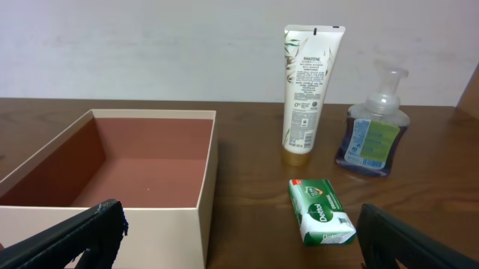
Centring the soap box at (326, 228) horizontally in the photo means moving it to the left.
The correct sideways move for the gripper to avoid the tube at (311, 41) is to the left.
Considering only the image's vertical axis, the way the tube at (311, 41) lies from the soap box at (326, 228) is up.
